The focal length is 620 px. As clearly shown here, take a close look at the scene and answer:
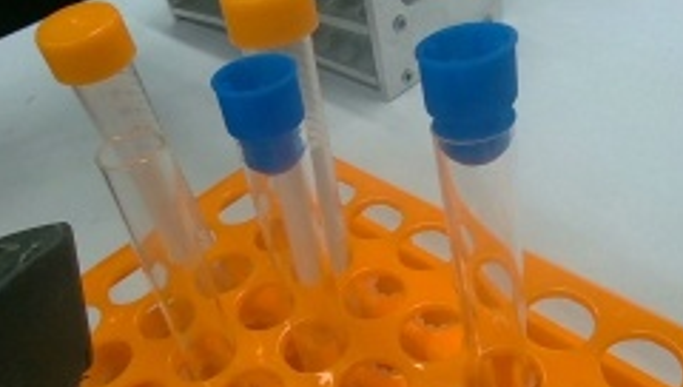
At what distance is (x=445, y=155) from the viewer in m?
0.110

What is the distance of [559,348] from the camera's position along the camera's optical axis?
15.2 cm

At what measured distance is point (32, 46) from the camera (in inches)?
20.52

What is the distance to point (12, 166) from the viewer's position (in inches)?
14.88

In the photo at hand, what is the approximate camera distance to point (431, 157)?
0.977 ft

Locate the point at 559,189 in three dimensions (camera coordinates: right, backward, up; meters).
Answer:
(0.092, -0.261, 0.001)

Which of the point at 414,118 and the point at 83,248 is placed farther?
the point at 414,118

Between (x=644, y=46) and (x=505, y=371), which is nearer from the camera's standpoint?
(x=505, y=371)

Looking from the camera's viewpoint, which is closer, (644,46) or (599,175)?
(599,175)

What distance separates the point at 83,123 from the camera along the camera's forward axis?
0.401 metres

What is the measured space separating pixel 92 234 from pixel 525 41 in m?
0.259

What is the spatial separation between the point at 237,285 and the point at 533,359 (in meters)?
0.095

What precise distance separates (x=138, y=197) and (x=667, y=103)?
24.5 cm

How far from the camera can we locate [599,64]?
32.8 cm

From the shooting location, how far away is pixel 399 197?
202mm

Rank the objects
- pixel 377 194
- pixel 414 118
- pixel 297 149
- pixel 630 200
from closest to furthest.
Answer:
pixel 297 149 → pixel 377 194 → pixel 630 200 → pixel 414 118

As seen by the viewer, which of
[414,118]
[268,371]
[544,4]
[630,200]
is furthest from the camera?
[544,4]

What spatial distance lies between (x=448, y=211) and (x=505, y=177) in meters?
0.013

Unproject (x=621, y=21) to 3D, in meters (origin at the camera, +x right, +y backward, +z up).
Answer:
(0.158, -0.356, 0.096)

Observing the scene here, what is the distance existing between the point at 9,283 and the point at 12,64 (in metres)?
0.497

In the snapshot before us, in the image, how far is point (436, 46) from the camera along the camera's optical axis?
10.6 centimetres

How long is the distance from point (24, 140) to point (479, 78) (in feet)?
1.238

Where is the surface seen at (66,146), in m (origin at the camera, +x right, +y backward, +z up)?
(-0.168, -0.382, 0.028)
